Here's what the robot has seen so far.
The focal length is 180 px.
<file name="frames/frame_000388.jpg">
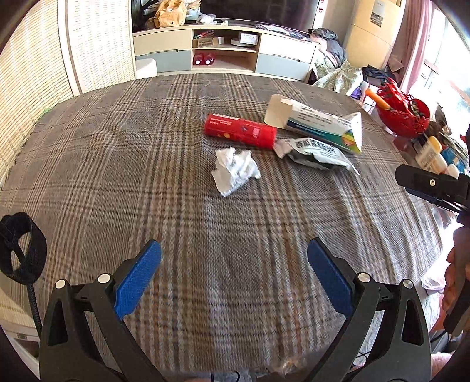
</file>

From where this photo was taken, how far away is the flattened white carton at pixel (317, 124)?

around 22.7 centimetres

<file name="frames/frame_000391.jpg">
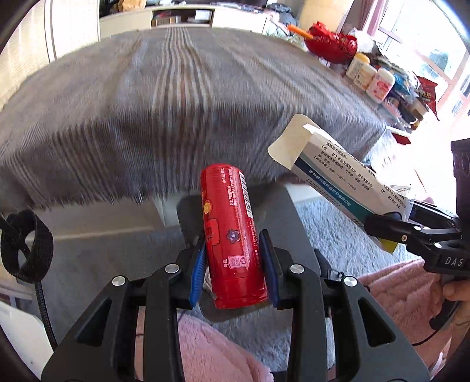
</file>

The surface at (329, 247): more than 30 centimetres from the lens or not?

yes

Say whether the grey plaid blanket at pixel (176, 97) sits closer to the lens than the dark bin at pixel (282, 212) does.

yes

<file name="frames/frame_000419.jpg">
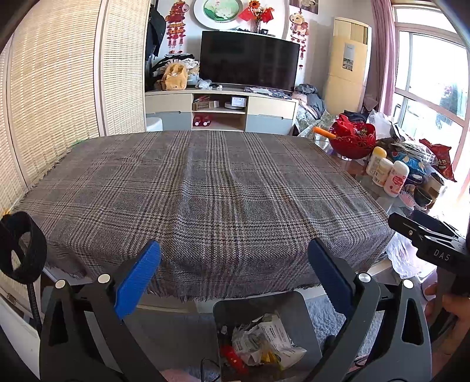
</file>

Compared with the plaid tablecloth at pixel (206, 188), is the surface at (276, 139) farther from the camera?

yes

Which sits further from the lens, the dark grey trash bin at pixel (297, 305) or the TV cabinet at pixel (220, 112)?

the TV cabinet

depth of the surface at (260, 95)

around 145.7 centimetres

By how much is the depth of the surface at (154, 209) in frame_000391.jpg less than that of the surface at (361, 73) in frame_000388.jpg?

67.2 centimetres

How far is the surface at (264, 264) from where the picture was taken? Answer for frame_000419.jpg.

around 24.8 centimetres

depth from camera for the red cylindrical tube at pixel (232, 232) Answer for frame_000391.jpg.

around 9.8 centimetres

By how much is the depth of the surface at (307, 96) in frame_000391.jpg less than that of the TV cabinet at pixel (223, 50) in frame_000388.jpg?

97.9 centimetres

